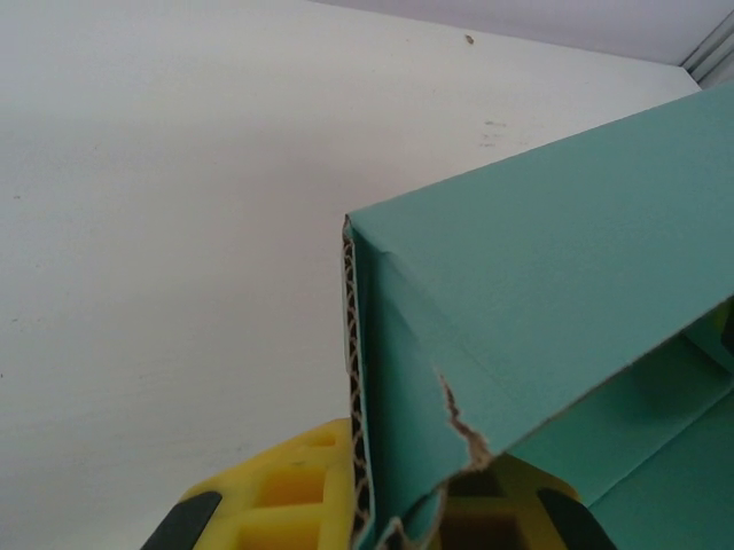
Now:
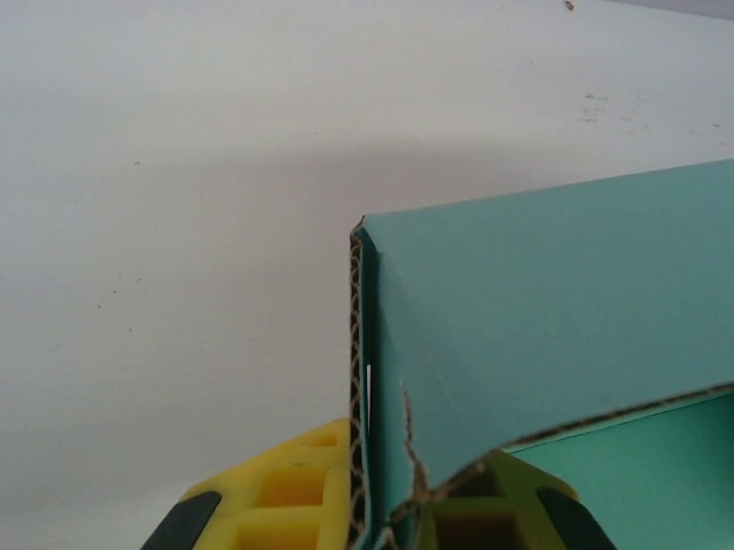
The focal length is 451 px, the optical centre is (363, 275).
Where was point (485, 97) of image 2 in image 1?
[390, 125]
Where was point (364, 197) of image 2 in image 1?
[267, 224]
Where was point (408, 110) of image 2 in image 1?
[314, 138]
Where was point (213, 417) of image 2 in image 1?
[100, 459]
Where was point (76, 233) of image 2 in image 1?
out of view
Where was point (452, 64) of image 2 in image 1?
[358, 93]
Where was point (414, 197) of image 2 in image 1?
[318, 222]
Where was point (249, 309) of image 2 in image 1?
[143, 343]
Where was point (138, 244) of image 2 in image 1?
[19, 281]
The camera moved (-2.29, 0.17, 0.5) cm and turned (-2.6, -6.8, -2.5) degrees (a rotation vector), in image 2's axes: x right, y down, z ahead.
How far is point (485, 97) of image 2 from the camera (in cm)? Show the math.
In image 1: (390, 125)
Lens distortion: small
Without the rotation = (390, 125) rotated by (2.6, 6.8, 2.5) degrees = (452, 102)
Shift in x = 452 - 485 = -33 px
Pixels from centre = 452 - 363 = 89 px
Depth = (focal length · move right - pixels from centre · move ahead) / shift = (451 · (-2.29) - 89 · 0.5) / (-33) = (-1032.79 - 44.5) / (-33) = -1077.29 / (-33) = 32.6 cm
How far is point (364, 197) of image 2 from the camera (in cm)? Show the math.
In image 1: (267, 224)
Lens distortion: small
Without the rotation = (267, 224) rotated by (2.6, 6.8, 2.5) degrees = (324, 201)
Shift in x = 324 - 364 = -40 px
Pixels from centre = 324 - 363 = -39 px
Depth = (focal length · move right - pixels from centre · move ahead) / shift = (451 · (-2.29) - (-39) · 0.5) / (-40) = (-1032.79 - (-19.5)) / (-40) = -1013.29 / (-40) = 25.3 cm
